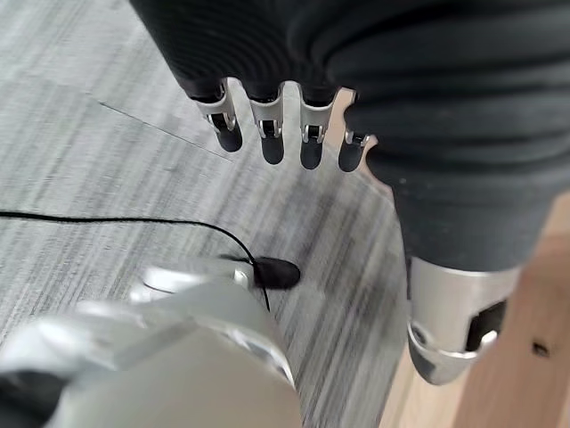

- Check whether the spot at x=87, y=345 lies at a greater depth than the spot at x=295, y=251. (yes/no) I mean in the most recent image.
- No
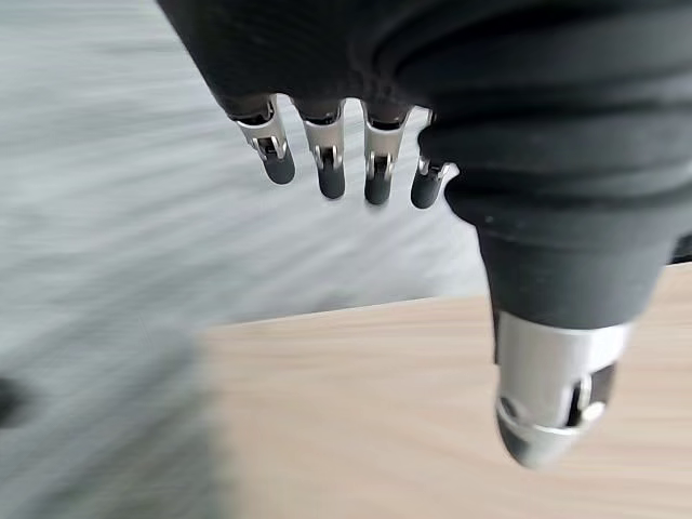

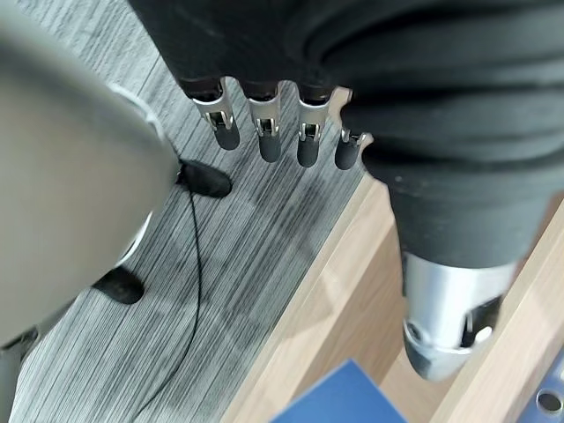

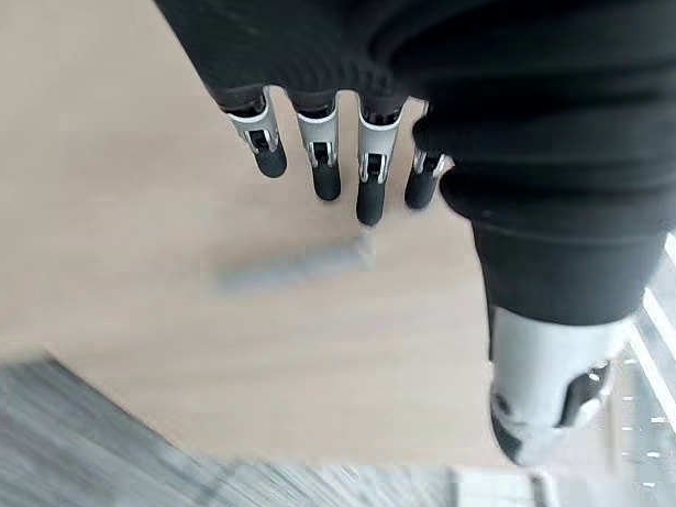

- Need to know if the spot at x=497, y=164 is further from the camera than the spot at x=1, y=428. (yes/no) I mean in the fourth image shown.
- No
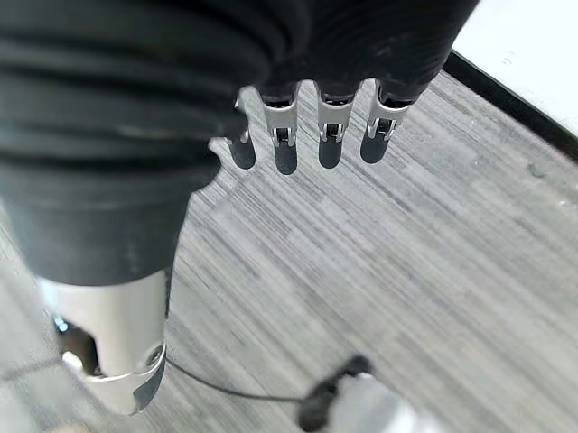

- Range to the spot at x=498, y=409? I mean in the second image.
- 8.6 cm
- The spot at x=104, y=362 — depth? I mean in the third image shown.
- 60.6 cm
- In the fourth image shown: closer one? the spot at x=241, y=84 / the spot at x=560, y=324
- The spot at x=560, y=324
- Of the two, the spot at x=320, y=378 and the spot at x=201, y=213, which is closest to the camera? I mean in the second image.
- The spot at x=320, y=378
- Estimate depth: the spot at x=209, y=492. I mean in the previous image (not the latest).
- 79.2 cm
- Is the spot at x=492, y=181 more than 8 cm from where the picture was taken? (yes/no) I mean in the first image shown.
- No
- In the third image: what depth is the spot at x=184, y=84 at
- 10.4 cm
